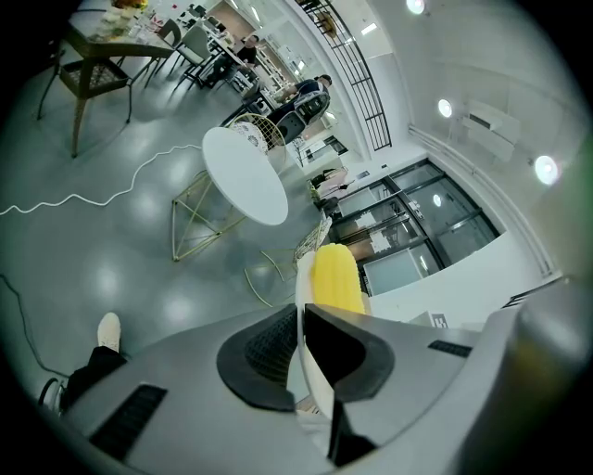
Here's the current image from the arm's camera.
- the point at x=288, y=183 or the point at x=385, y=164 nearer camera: the point at x=288, y=183
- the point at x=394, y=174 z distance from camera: 4.39 m
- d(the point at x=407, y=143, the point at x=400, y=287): 5.59 m
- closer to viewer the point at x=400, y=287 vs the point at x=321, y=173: the point at x=400, y=287
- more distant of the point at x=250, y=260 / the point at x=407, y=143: the point at x=407, y=143
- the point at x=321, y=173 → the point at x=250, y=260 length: 4.69 m
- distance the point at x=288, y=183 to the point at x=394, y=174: 4.10 m
